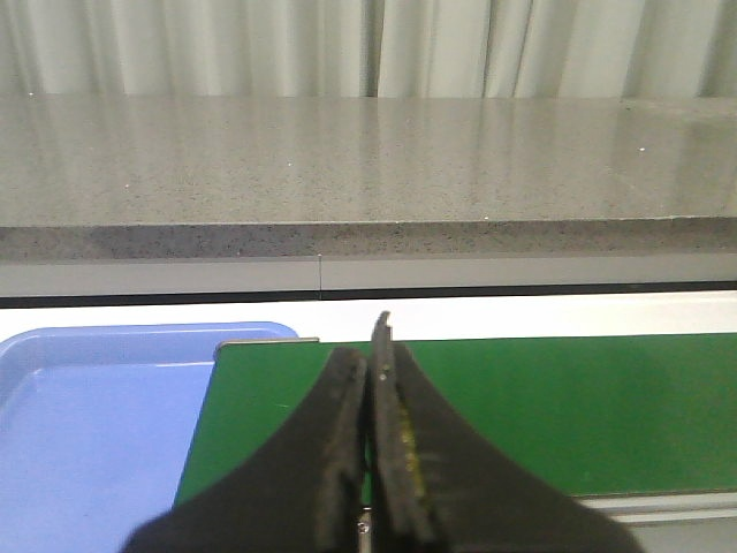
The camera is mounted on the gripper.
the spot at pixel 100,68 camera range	1078mm
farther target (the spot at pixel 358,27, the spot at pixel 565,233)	The spot at pixel 358,27
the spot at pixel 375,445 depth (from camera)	91mm
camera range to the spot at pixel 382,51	1103mm
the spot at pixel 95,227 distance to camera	549mm
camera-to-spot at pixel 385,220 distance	579mm
